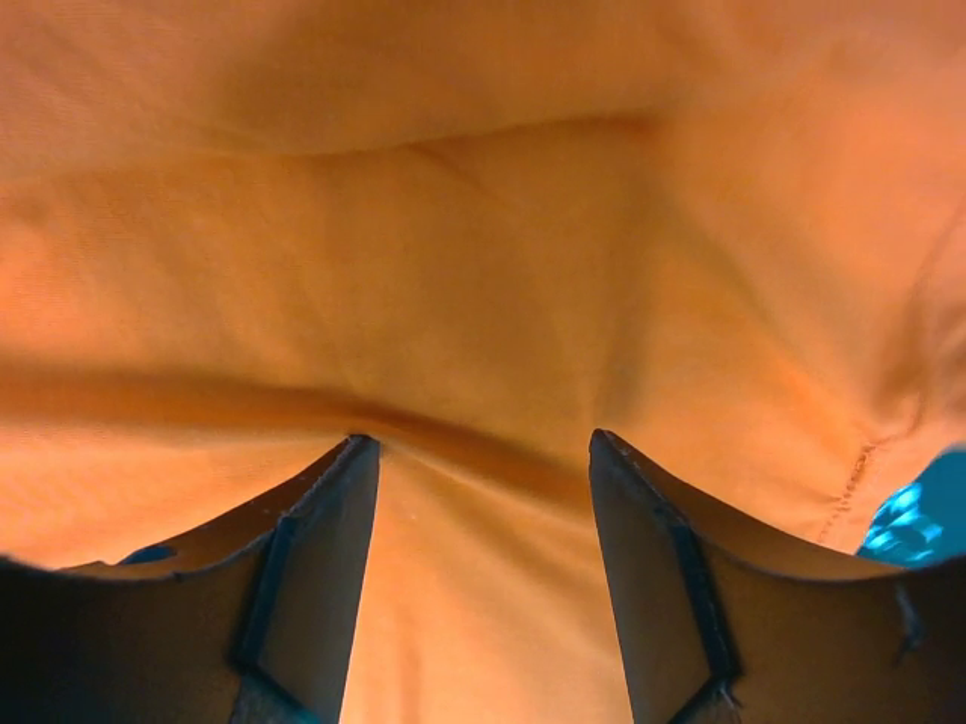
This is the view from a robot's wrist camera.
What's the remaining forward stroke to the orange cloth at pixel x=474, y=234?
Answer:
0.021 meters ahead.
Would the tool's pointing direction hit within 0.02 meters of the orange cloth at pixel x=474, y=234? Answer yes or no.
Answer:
no
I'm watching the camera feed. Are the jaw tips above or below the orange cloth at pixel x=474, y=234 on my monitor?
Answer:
The jaw tips appear below the orange cloth at pixel x=474, y=234 in the frame.
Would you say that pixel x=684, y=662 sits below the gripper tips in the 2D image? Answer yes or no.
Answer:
Yes.
